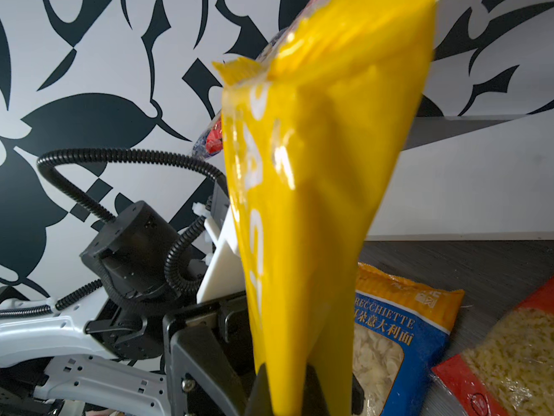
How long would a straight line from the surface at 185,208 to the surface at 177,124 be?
185 mm
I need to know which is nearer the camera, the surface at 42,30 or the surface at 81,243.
the surface at 42,30
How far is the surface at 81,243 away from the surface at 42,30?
393 mm
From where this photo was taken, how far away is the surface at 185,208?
719 mm
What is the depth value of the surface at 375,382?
355 mm
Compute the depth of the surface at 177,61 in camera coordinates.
639 mm
